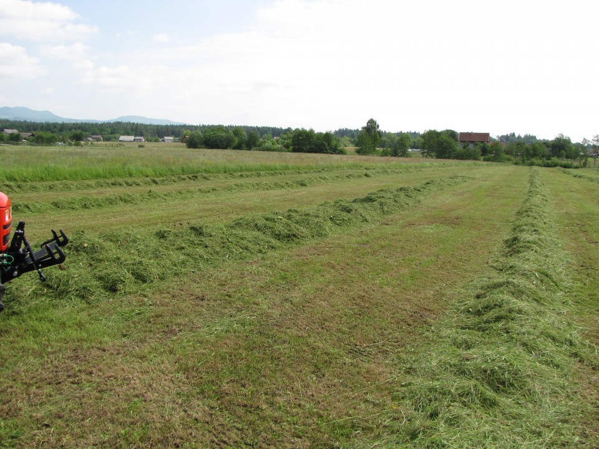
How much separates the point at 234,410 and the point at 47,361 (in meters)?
2.00

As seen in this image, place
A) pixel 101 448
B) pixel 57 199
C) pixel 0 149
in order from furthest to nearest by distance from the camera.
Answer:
pixel 0 149 → pixel 57 199 → pixel 101 448

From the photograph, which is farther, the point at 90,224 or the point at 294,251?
the point at 90,224

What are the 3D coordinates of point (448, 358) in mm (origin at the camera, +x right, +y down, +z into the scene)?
(1483, 1334, 3998)

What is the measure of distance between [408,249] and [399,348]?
440cm

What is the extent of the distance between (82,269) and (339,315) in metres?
3.74

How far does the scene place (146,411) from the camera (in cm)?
319

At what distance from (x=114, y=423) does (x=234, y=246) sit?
468 centimetres

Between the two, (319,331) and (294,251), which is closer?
(319,331)

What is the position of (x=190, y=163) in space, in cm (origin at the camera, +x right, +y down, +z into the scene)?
(-599, -338, 2208)

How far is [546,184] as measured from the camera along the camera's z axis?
80.9 ft

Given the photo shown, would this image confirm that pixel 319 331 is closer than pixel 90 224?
Yes

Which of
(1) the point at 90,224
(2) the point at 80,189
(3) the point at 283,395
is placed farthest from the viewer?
(2) the point at 80,189

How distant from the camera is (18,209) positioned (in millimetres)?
11148

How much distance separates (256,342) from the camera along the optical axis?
4.35m

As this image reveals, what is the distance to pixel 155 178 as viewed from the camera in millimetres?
18141

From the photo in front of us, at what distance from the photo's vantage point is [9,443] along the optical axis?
2.82 meters

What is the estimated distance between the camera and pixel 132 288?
5605 millimetres

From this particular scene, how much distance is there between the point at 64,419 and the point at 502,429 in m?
3.31

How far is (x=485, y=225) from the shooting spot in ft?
36.8

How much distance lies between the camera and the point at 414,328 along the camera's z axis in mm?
4793

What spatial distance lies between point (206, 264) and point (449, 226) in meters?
7.11

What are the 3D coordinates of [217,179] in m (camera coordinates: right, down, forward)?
(-3.98, -2.16, 19.44)
